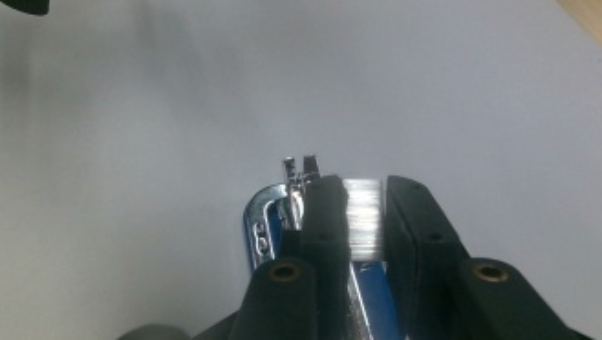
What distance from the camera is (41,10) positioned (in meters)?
0.143

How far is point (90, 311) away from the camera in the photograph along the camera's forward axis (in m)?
0.175

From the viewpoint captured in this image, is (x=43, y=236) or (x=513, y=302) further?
(x=43, y=236)

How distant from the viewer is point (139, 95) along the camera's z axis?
249mm

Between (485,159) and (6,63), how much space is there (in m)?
0.302

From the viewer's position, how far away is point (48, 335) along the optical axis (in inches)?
6.71

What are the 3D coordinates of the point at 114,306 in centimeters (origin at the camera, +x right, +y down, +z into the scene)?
(-8.1, 6.0, 17.6)

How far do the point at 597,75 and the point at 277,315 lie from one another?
0.950ft

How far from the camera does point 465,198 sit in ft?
0.661

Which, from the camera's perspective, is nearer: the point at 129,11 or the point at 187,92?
the point at 187,92

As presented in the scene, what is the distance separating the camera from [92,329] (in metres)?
0.171

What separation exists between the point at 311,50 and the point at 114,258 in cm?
17.4

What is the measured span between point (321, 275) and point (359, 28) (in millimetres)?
242

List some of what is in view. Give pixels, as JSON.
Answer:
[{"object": "channel", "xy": [273, 227]}]

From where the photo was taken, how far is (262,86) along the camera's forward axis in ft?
0.824

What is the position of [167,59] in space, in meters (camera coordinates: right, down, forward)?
(-0.087, -0.072, 0.268)

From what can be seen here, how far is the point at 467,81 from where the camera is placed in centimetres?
25.1

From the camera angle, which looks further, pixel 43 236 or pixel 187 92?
pixel 187 92
